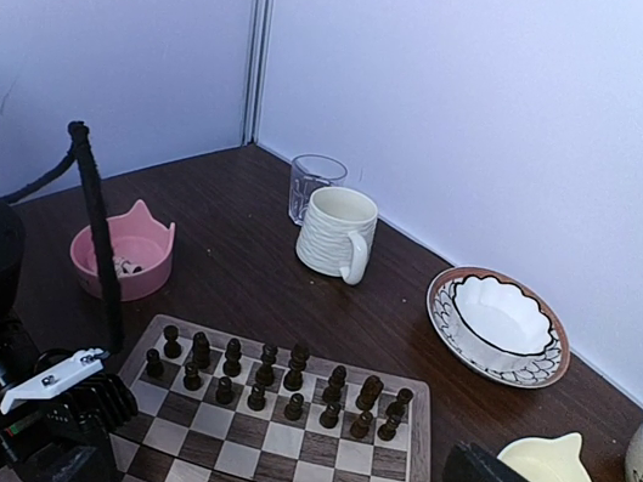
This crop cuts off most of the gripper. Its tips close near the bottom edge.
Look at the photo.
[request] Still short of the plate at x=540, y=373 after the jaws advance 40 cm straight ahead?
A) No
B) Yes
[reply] A
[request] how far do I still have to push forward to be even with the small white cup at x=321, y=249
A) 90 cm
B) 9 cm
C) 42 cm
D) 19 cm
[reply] C
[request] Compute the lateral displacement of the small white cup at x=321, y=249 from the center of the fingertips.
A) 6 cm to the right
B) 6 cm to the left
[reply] A
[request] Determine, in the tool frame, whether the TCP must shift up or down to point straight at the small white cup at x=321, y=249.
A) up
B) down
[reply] B
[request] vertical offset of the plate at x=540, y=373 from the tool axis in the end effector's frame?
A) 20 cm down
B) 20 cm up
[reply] A
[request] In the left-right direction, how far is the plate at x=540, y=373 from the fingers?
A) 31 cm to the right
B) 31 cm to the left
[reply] A
